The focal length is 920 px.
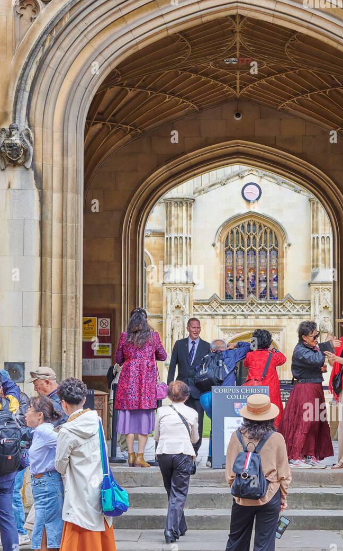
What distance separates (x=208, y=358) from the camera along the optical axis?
33.5 ft

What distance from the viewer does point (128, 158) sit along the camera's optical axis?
53.9 feet

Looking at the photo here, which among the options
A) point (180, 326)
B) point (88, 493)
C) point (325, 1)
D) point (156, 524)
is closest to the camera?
point (88, 493)

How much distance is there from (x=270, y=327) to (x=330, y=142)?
78.8 ft

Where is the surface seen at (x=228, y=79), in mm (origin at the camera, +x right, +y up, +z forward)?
(926, 3191, 15016)

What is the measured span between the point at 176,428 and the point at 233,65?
26.3 ft

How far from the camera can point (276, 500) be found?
20.0ft

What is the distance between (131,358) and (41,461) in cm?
370

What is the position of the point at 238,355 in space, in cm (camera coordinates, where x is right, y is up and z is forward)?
(75, -89, 1019)

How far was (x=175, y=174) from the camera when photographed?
16.7 meters

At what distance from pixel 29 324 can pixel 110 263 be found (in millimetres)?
6428

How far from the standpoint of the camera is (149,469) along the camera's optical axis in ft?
31.0

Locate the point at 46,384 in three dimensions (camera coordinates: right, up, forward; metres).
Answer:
(-0.97, -0.85, 7.08)

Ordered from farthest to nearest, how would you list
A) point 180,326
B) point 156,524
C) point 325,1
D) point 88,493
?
point 180,326 > point 325,1 > point 156,524 > point 88,493

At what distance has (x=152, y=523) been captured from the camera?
856cm

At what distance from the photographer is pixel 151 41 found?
10.6 m

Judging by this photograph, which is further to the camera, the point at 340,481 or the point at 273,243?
the point at 273,243

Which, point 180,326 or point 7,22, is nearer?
point 7,22

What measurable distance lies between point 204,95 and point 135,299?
3.74 metres

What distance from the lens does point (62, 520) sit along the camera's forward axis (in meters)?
6.07

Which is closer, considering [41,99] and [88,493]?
[88,493]

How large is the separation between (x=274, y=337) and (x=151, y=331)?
30275 millimetres

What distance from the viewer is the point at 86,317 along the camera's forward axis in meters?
15.9
